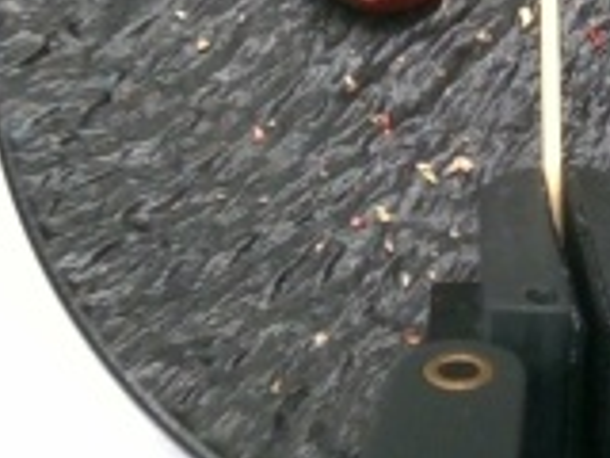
Relative to the camera, is the round black slate plate at (139, 249) nearer than the point at (531, 379)? True or false? Don't guess: give unknown if it isn't shown. False.
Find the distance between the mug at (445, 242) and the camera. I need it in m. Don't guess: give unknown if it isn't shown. unknown
Between the point at (425, 307) and the point at (493, 417), how far is it in m? 0.064
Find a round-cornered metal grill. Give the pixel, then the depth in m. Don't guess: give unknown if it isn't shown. unknown
The point at (74, 24) is how far from the point at (440, 51) in m? 0.060
